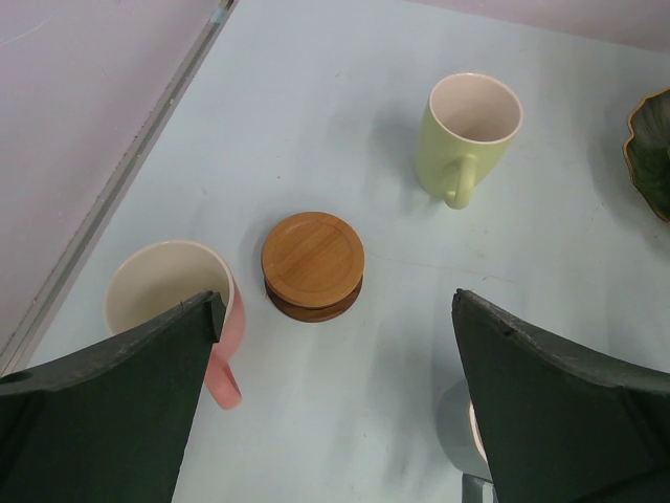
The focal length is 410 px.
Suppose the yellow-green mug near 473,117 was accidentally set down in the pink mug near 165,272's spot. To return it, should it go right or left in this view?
Right.
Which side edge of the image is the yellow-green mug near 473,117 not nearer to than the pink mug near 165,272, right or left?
Left.
